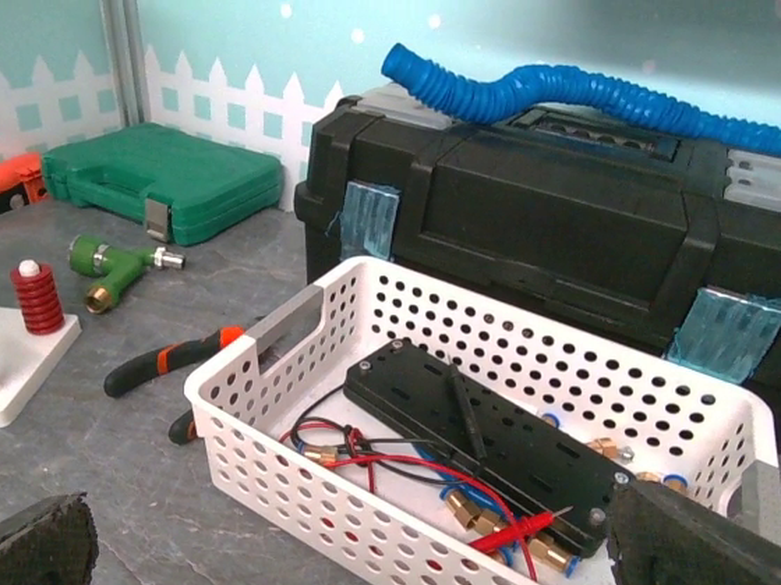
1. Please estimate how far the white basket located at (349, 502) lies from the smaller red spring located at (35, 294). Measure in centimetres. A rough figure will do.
approximately 30 cm
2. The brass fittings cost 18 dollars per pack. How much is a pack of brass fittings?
A pack of brass fittings costs 18 dollars.
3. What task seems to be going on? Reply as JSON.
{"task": "sorting tools and parts into a basket"}
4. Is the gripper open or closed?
Open.
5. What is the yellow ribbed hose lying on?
The hose is blue; it's on a black toolbox.
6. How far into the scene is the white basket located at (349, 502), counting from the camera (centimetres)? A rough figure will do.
approximately 26 cm
